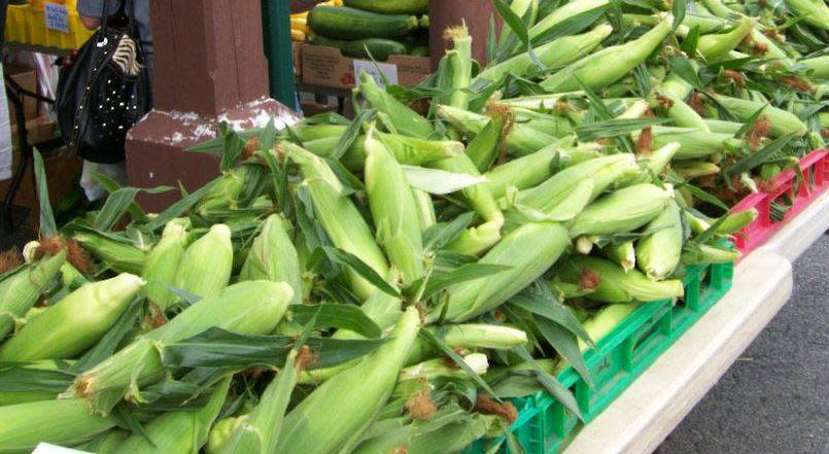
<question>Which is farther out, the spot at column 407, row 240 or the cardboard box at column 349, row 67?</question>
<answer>cardboard box at column 349, row 67</answer>
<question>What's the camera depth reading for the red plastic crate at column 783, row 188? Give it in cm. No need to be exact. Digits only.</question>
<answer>266</answer>
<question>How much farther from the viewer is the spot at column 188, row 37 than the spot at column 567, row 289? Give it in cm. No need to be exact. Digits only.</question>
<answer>56</answer>
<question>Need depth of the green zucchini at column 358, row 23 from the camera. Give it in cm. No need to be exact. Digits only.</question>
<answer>364</answer>
